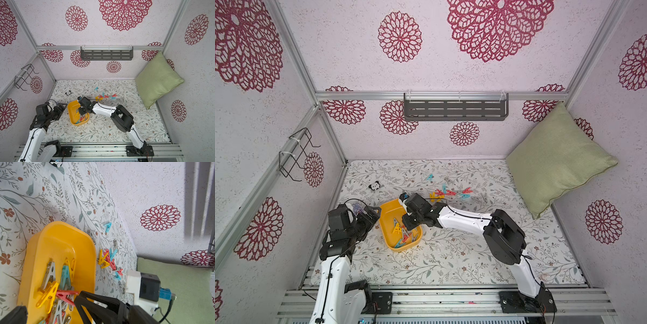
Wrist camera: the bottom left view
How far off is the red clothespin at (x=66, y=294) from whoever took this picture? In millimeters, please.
241 mm
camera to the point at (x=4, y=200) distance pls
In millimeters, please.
165 mm
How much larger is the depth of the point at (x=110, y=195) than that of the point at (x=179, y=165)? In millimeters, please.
79 mm
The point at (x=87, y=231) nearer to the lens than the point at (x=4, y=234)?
no
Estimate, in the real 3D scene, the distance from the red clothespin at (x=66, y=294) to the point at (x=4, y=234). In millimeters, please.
168 mm
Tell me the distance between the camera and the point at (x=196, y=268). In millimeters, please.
851 mm
